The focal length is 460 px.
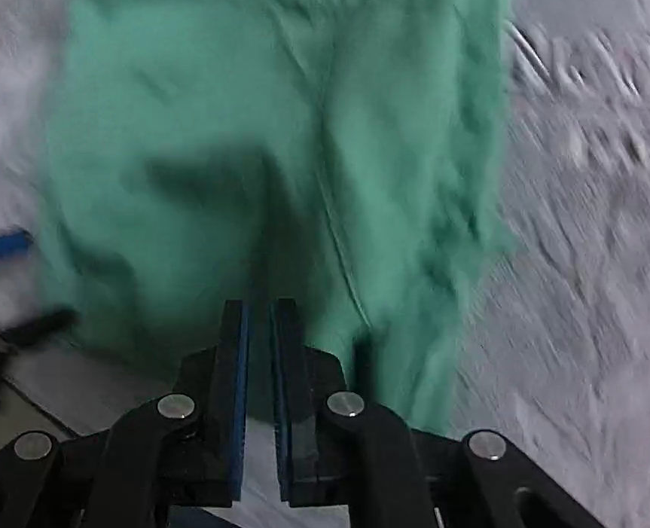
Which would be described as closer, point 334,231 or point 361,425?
point 361,425

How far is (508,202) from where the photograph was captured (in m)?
0.181

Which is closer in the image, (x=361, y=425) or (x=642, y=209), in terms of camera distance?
(x=361, y=425)

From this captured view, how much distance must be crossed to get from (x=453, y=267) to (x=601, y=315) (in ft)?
0.225

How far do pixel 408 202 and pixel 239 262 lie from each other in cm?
8.1

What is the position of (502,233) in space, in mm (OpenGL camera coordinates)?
(73, 10, -181)

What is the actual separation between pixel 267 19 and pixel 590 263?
7.28 inches

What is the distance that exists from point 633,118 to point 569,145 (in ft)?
0.111

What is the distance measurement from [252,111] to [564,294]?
16.0cm

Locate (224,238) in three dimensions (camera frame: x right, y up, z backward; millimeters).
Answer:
(-46, 12, -212)

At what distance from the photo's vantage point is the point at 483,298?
7.30 inches

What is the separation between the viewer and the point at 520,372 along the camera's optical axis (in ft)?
0.591

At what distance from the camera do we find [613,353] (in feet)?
0.539

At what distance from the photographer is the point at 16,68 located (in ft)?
1.105

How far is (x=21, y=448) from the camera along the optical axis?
6.3 cm

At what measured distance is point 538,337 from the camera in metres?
0.178

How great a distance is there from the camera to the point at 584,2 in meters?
0.164

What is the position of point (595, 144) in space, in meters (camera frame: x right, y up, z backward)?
(0.116, 0.045, -0.168)

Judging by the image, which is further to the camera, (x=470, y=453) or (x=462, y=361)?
(x=462, y=361)

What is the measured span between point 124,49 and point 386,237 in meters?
0.184

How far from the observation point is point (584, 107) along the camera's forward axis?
0.554 feet
